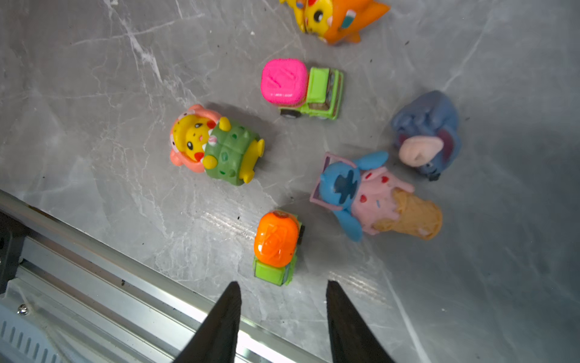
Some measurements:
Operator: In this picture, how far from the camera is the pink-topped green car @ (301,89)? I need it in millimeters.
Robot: 123 millimeters.
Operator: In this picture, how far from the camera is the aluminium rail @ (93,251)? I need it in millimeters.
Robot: 189 millimeters.
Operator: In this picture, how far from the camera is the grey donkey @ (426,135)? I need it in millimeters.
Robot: 117 millimeters.
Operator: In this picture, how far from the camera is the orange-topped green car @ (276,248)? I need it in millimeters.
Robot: 123 millimeters.
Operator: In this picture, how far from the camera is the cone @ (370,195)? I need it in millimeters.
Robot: 113 millimeters.
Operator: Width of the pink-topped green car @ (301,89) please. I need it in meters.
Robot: 0.034 meters.
